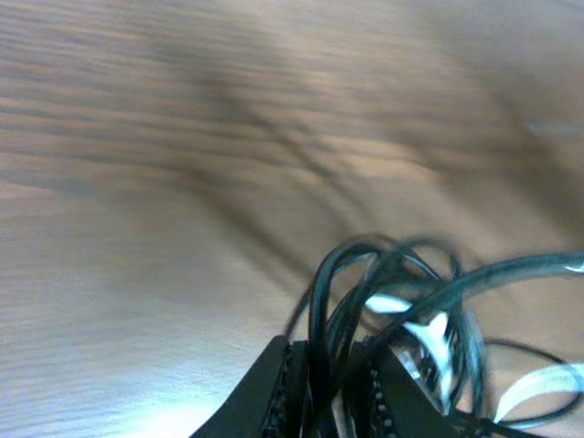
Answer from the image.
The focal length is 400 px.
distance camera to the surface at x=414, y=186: 32 cm
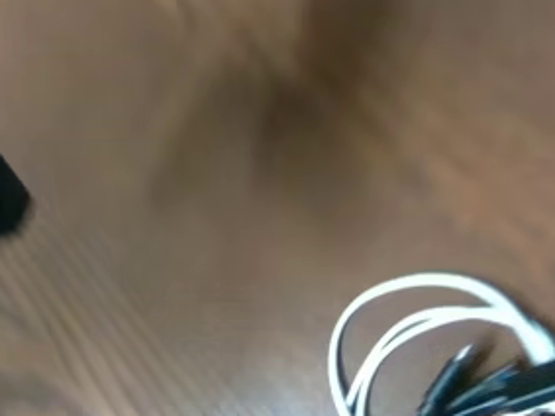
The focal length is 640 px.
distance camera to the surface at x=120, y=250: 34 cm
